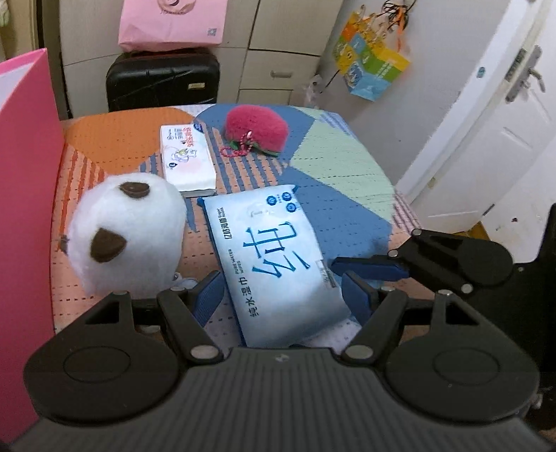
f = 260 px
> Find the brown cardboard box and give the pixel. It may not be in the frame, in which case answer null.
null
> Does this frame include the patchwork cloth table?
Yes.
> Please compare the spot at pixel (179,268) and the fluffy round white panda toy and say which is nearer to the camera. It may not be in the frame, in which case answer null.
The fluffy round white panda toy.
